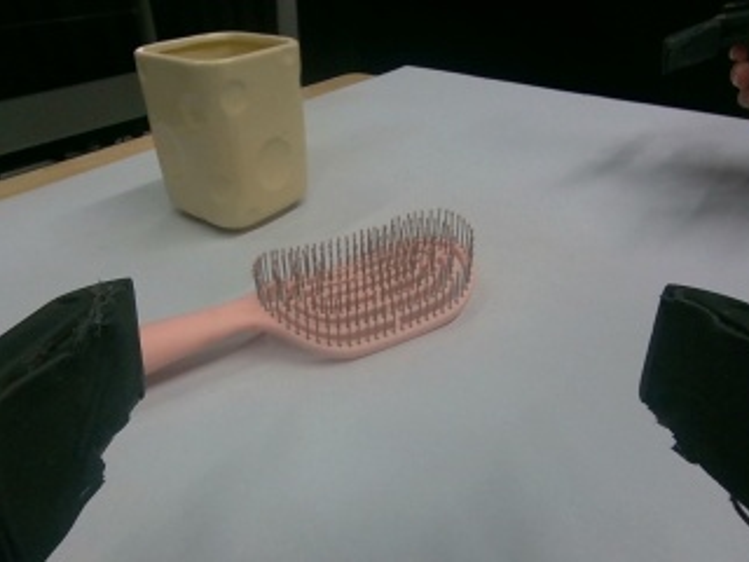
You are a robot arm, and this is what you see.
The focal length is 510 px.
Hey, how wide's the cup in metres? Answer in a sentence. I'd say 0.097 m.
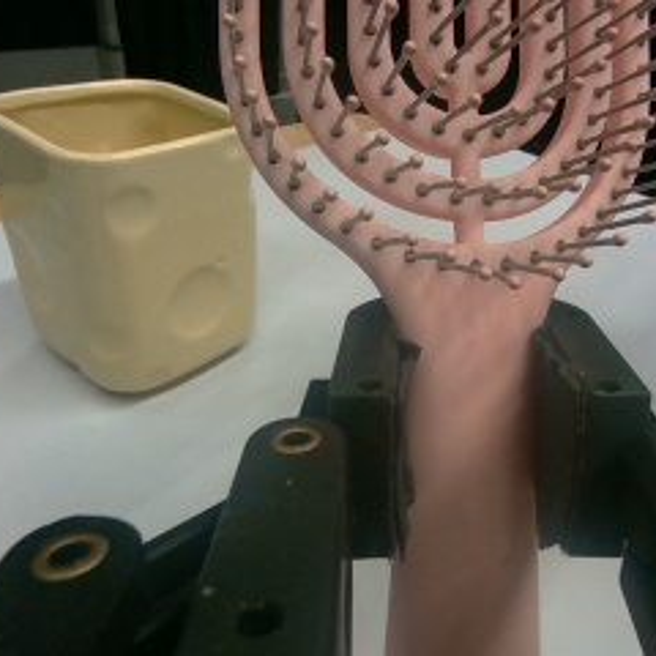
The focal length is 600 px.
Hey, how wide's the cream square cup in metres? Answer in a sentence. I'd say 0.099 m.
